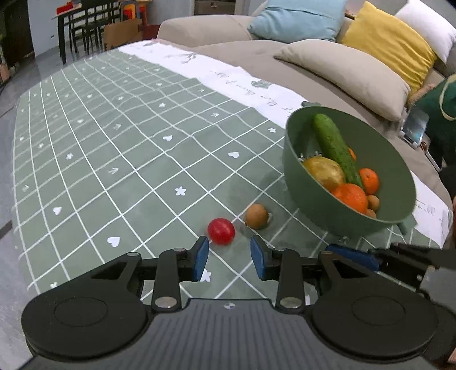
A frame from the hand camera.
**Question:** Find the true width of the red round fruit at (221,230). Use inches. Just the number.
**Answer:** 1

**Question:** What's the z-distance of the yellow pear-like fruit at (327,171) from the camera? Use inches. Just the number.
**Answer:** 9

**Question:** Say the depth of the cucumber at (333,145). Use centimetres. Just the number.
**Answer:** 25

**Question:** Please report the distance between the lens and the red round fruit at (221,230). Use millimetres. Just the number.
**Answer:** 207

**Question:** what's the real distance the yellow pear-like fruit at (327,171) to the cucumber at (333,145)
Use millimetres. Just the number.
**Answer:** 57

